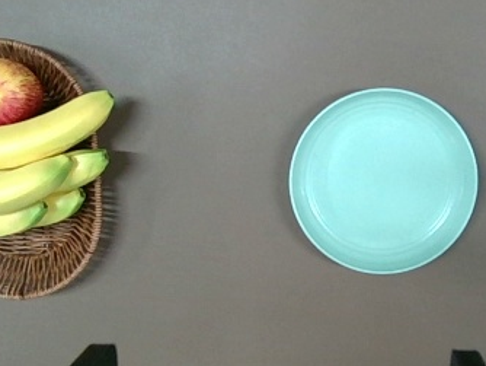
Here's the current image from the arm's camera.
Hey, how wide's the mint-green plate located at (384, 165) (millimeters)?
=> 197
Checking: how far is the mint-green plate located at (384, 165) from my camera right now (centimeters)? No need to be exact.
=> 61
